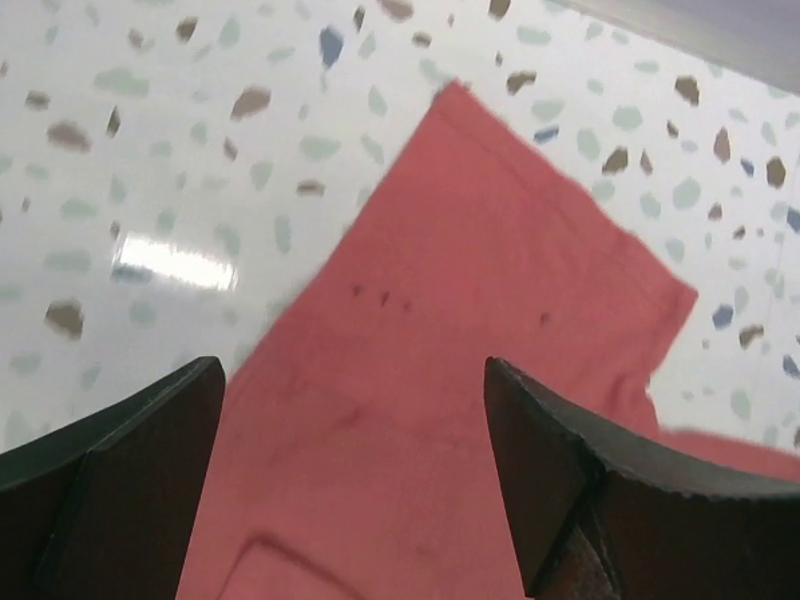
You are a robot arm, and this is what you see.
| fingertips → the red cloth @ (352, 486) | 144 mm |
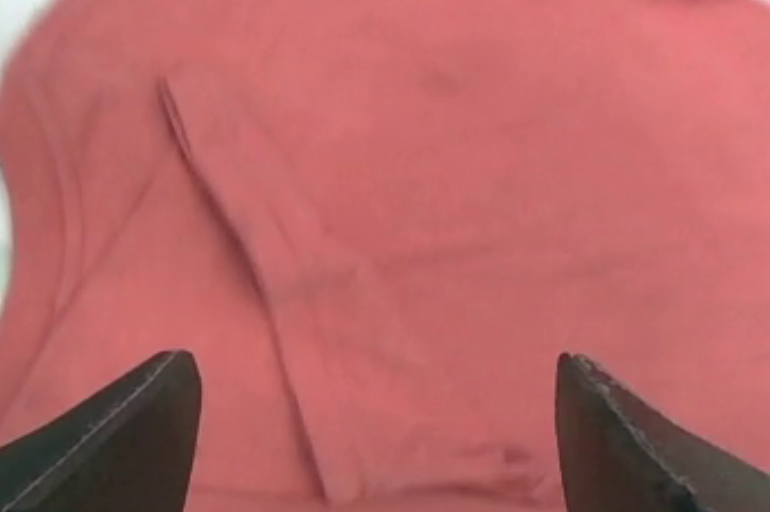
| fingertips → the red cloth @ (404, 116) | 236 mm |
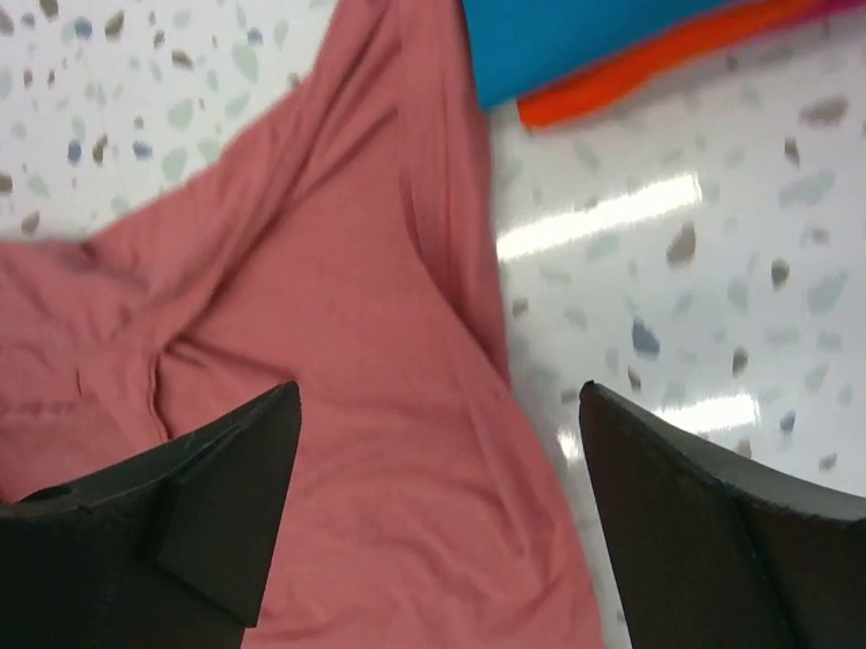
| fingertips → the red cloth @ (326, 260) | 204 mm |
